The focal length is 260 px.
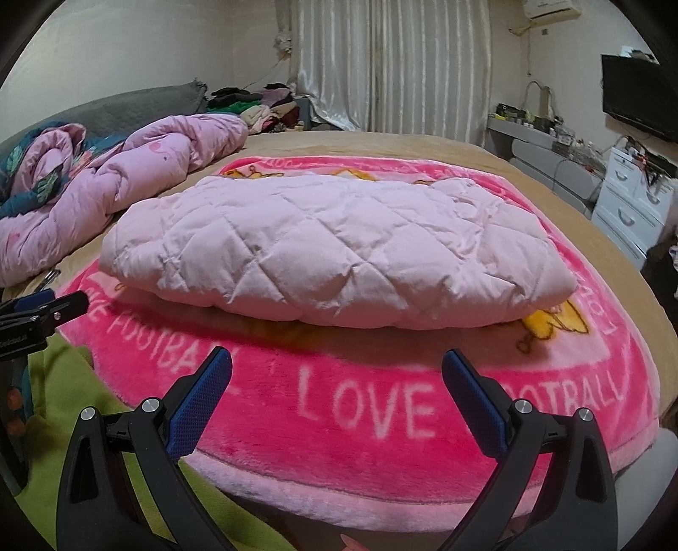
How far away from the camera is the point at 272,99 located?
1.943m

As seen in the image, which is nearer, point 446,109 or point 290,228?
point 290,228

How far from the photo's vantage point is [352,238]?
22.6 centimetres

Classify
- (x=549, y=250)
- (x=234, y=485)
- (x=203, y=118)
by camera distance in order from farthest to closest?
1. (x=203, y=118)
2. (x=549, y=250)
3. (x=234, y=485)

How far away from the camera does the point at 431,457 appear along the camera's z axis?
6.15 inches

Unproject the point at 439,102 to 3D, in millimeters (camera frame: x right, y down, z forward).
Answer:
(1102, -1889, 2169)

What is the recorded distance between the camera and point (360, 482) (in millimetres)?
147

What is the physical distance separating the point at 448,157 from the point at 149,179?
1192mm

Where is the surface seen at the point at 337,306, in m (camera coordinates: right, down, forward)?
(0.000, 0.023, 0.215)

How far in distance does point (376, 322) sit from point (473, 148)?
62.15 inches

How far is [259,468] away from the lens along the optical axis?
154mm

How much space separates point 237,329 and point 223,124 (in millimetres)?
1202

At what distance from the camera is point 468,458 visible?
150 mm

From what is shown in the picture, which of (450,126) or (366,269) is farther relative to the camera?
(450,126)

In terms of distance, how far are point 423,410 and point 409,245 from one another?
14.2 cm

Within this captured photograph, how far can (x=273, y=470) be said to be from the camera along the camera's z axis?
0.153m

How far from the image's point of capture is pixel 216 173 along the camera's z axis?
2.680ft
